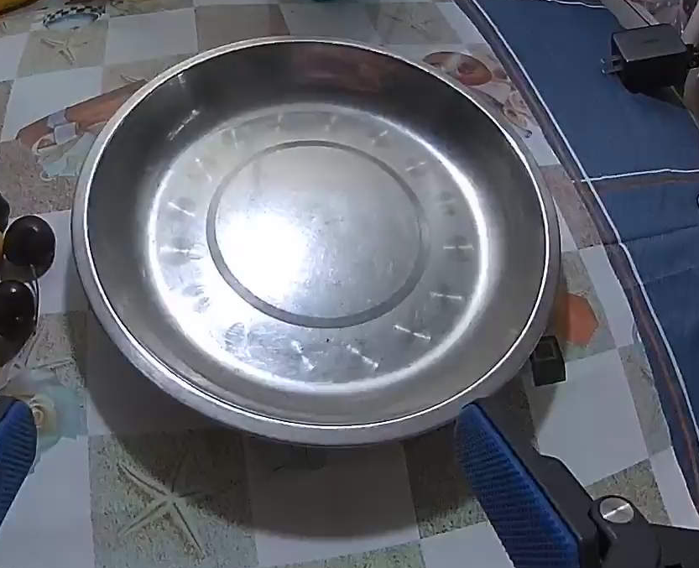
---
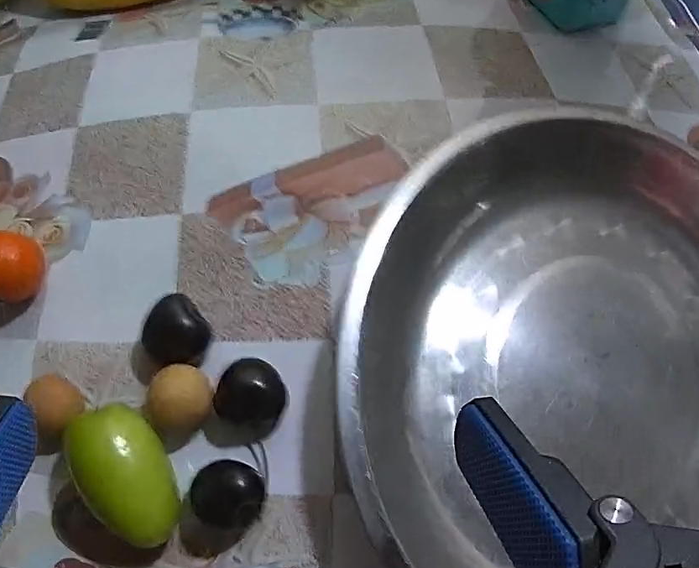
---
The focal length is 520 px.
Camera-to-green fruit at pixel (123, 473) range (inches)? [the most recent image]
approximately 6.0 inches

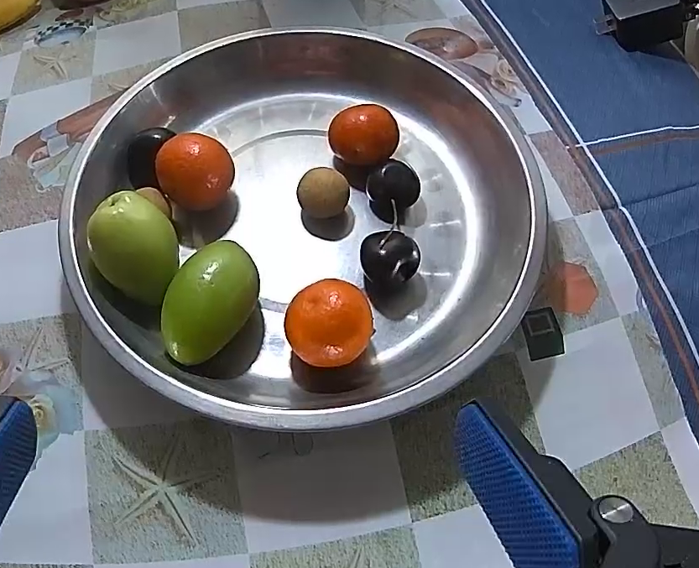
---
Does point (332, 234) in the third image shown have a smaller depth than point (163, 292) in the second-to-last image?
nope

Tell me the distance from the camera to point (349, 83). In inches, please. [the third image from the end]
approximately 11.6 inches

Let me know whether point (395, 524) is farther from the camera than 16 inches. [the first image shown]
nope

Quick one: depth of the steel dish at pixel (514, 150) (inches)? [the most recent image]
approximately 9.7 inches

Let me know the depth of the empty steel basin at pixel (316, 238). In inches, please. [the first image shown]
approximately 10.1 inches

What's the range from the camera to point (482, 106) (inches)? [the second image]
approximately 9.9 inches

